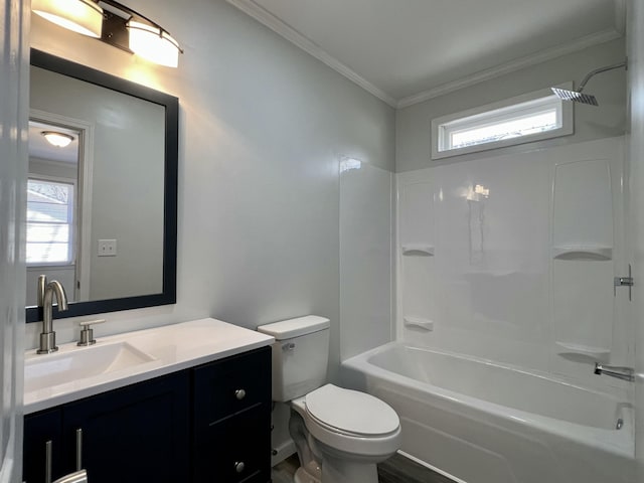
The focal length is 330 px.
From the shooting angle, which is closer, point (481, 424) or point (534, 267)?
point (481, 424)

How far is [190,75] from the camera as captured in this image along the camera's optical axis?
159cm

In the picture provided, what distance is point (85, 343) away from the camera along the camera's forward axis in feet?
3.96

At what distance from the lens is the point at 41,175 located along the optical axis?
3.92ft

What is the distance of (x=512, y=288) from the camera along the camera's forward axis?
241 centimetres

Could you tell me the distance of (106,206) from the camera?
1355 mm

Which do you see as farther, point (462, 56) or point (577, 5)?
point (462, 56)

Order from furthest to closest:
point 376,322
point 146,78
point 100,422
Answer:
point 376,322
point 146,78
point 100,422

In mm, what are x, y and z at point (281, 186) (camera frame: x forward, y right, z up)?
(2010, -249, 335)

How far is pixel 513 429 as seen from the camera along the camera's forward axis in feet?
5.43

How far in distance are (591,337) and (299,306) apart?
6.15 feet

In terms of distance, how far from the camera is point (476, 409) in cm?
177

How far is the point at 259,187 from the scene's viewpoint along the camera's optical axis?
1.89 meters

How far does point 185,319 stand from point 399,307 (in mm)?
1979

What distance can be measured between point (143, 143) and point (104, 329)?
0.80 metres

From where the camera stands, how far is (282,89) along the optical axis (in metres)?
2.03

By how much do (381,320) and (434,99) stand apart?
1.95 m

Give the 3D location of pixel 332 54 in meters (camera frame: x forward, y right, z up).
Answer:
(2.30, 0.07, 1.30)

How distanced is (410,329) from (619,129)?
201 centimetres

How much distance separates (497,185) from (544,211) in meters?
0.37

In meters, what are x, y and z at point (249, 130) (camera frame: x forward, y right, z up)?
(1.84, -0.41, 0.62)

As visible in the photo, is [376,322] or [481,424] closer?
[481,424]

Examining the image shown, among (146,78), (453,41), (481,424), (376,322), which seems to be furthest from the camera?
(376,322)
